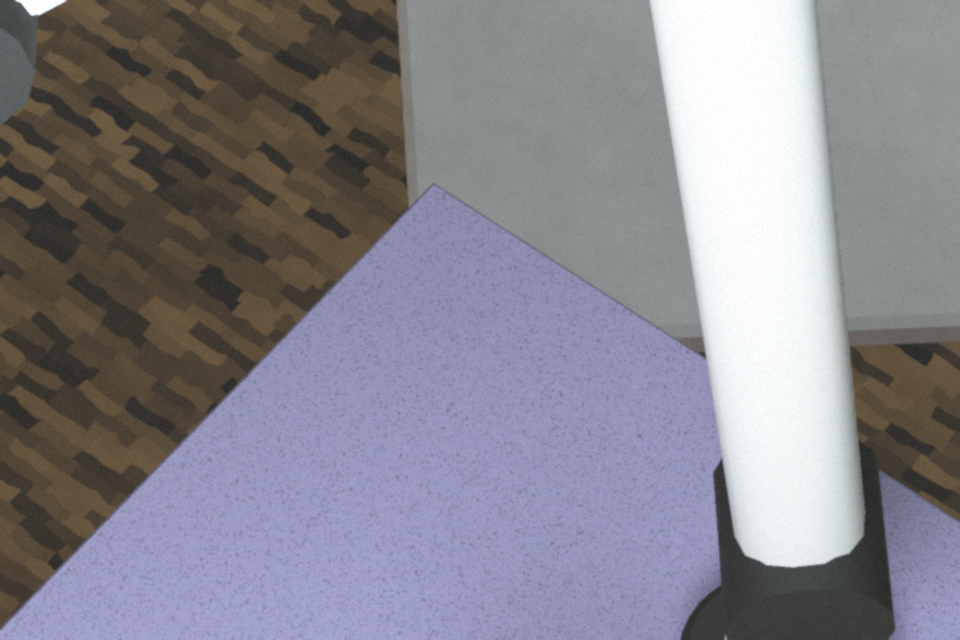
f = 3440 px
From the camera, how far is the spot at pixel x=823, y=573? 1.40 metres
How far is the spot at pixel x=867, y=299 from me, looking through this camera? 2.18 metres
Camera distance of the spot at pixel x=797, y=594? 1.40 metres
Which would the camera see as farther away: the spot at pixel x=838, y=210 or the spot at pixel x=722, y=638? the spot at pixel x=838, y=210
